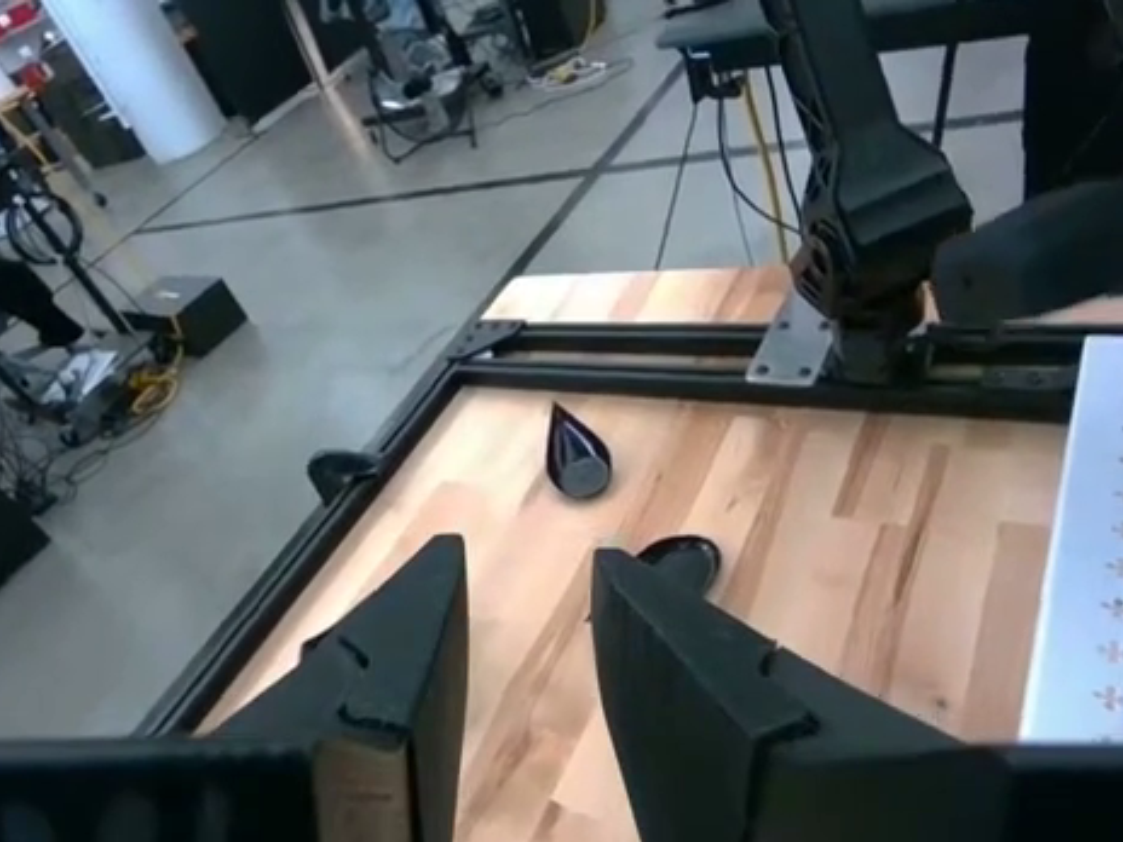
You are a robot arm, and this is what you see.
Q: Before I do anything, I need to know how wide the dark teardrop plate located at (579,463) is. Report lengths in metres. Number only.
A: 0.047
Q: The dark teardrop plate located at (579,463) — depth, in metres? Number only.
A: 0.597
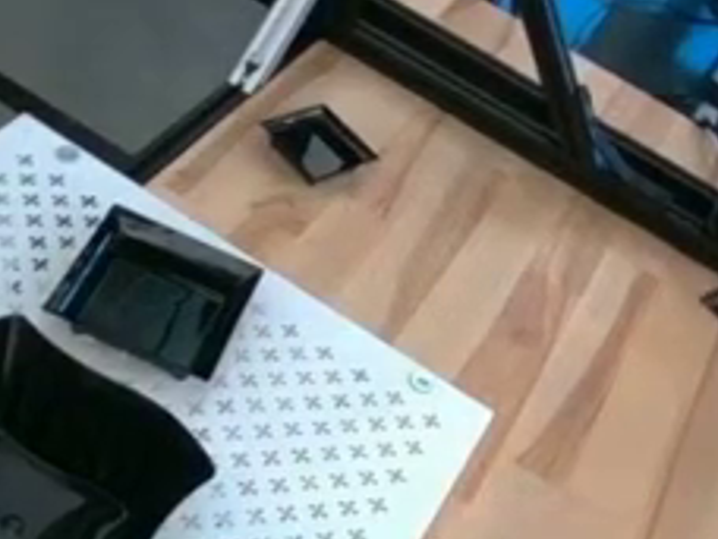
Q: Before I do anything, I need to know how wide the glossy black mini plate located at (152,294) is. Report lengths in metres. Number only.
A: 0.062
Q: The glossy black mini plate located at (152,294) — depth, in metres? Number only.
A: 0.375
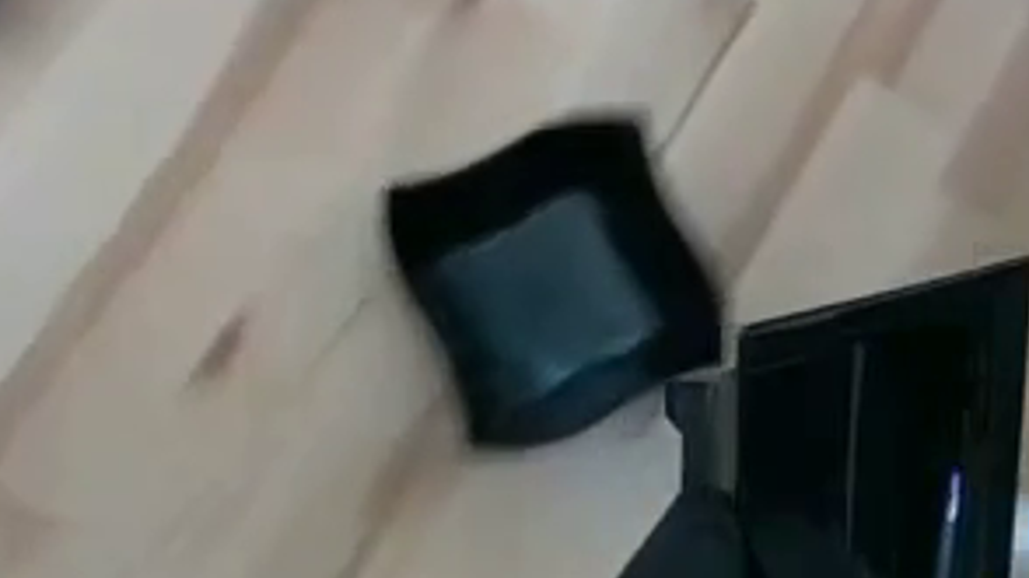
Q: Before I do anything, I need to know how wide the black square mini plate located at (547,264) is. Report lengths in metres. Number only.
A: 0.079
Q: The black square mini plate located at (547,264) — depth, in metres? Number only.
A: 0.358
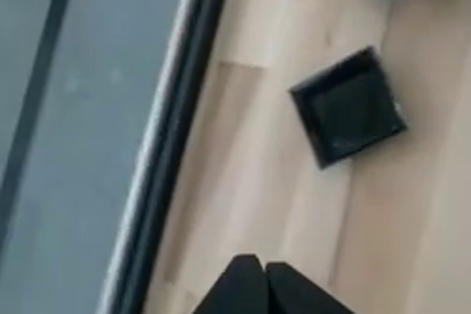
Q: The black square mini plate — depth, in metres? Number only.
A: 0.399
